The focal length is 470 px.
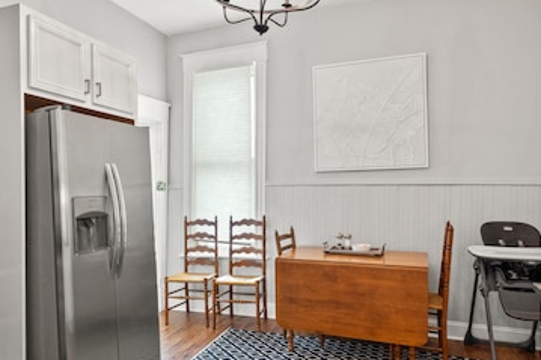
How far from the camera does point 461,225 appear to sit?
376 cm

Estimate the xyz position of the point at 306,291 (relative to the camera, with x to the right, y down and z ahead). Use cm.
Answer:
(25, 79, 329)

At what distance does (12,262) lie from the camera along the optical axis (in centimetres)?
223

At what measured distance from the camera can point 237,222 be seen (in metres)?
4.32

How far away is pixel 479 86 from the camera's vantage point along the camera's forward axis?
12.3 feet

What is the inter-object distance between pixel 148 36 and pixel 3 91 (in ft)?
7.87

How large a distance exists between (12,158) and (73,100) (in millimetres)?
528

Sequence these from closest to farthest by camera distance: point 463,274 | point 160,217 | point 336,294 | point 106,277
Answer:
point 106,277, point 336,294, point 463,274, point 160,217

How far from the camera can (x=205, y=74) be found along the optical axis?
14.9 feet

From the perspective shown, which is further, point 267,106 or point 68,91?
point 267,106

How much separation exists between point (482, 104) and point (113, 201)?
2.88 m

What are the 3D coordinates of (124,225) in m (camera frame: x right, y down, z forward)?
(-0.82, 0.25, 2.58)

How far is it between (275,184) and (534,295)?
2.22m

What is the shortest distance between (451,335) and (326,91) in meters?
2.27

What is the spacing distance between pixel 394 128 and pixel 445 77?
56cm

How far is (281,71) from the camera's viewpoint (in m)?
4.32

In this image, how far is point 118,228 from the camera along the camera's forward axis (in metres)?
2.55

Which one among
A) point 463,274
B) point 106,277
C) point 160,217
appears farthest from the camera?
point 160,217

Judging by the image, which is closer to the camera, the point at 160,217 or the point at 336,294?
the point at 336,294

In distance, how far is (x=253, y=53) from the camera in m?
4.40

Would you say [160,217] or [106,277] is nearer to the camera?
[106,277]

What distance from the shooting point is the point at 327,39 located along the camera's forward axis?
417 cm

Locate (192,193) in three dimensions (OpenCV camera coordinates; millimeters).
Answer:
(-774, 135, 4568)
